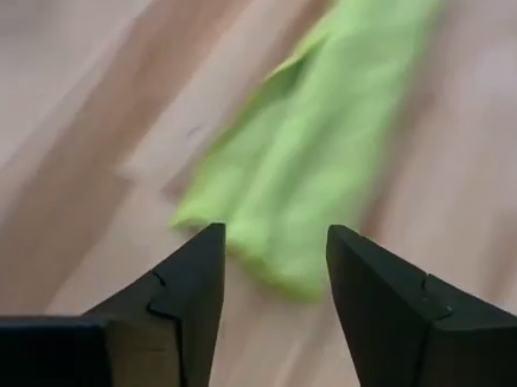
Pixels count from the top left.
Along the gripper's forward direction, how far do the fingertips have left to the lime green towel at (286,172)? 118 mm.
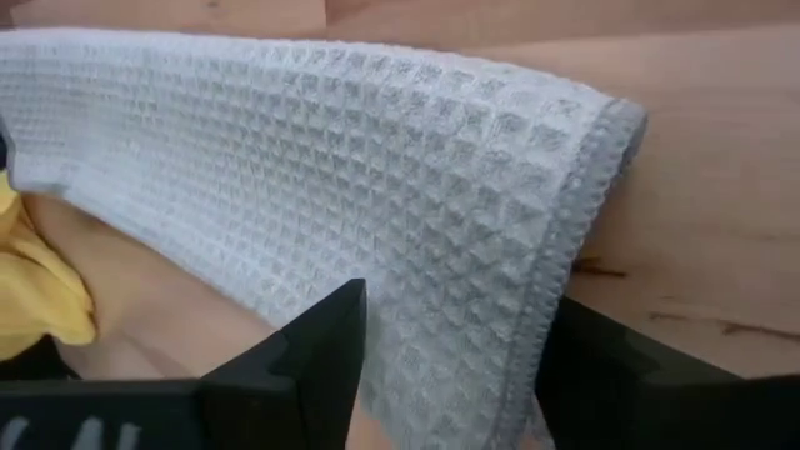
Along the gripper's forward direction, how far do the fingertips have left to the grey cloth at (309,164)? 17 mm.
